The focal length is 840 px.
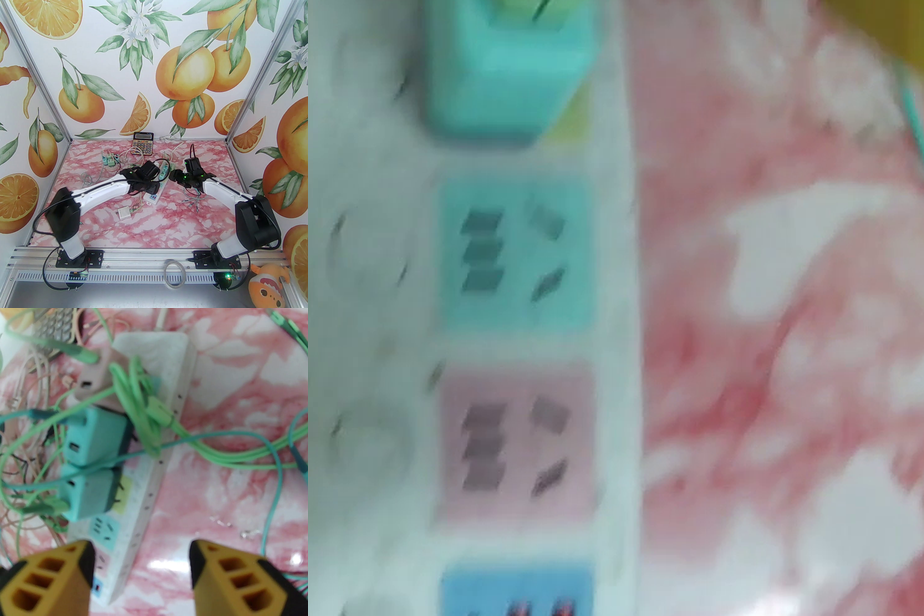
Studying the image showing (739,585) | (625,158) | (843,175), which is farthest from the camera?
(843,175)

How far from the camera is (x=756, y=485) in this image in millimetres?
225

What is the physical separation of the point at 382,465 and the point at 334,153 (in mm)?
67

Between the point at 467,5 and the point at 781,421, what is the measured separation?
0.14m

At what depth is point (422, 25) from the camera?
0.588ft

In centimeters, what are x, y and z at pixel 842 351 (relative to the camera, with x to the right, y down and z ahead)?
(6.6, 1.2, 23.7)

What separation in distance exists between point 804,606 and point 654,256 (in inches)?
4.25

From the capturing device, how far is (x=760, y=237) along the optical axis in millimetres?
232

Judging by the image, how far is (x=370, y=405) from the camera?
6.62 inches

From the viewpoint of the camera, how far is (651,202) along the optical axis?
22.3 centimetres

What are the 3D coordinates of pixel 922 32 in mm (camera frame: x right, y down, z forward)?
(44, -37, 104)

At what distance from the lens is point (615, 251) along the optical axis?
0.19 m

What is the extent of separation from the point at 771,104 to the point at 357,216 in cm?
12.7

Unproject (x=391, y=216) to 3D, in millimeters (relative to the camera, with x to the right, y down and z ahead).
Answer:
(-47, -19, 173)

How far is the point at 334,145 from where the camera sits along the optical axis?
0.562 ft

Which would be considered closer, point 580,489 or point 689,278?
point 580,489

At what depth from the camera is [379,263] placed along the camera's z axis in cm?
17.2

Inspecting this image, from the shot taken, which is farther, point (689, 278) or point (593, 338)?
point (689, 278)

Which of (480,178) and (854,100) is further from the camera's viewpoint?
(854,100)

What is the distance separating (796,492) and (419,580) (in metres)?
0.11

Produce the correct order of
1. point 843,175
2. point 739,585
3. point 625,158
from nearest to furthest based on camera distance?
point 625,158, point 739,585, point 843,175

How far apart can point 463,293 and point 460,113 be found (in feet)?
0.12

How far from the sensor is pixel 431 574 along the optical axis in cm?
16.8
